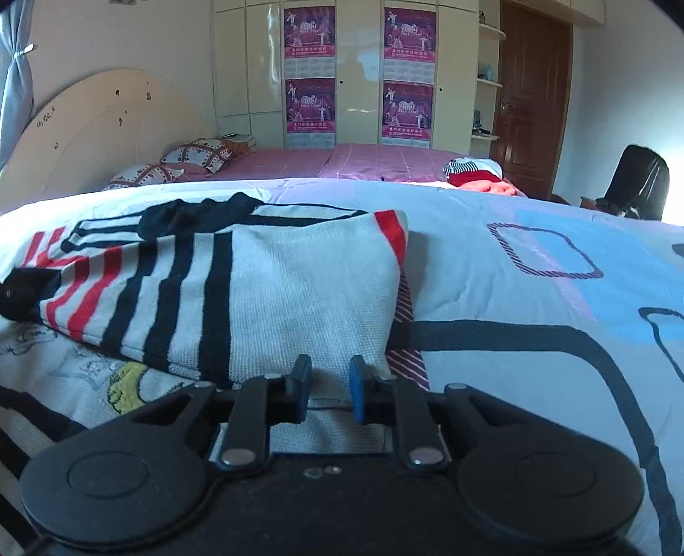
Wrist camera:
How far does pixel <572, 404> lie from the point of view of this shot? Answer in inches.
5.7 inches
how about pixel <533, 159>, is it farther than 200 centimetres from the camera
yes
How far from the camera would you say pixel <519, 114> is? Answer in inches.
92.0 inches
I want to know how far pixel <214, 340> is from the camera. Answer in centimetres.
17.6 centimetres
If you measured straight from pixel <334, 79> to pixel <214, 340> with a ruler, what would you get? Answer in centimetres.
247.2 centimetres
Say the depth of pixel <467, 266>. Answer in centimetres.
25.8 centimetres
